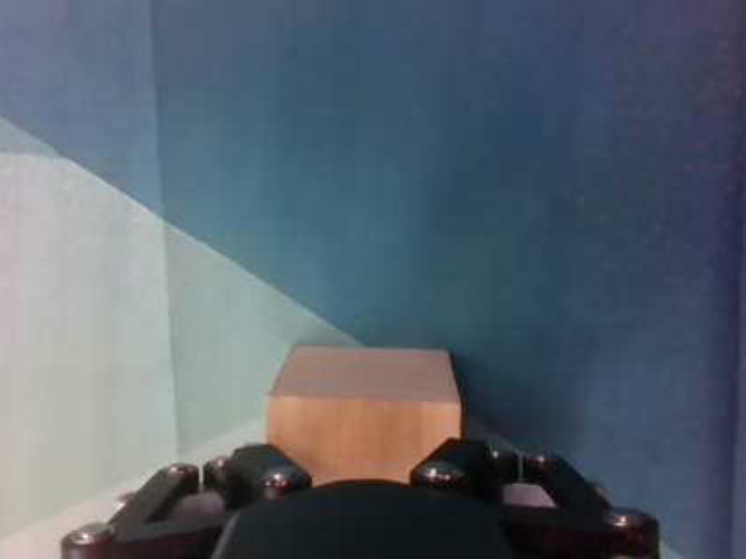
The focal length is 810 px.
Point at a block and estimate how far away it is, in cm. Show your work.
Position in the image: (363, 404)
Endpoints: (266, 414), (459, 420)
Size in pixels = sqrt((459 - 266)**2 + (420 - 414)**2) = 193 px
Real size ~ 5.6 cm
Depth = focal length * real size / size in pixels = 810 * 5.6 / 193 = 23.5 cm
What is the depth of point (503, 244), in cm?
28.8
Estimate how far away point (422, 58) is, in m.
0.281
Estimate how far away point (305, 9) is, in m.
0.280
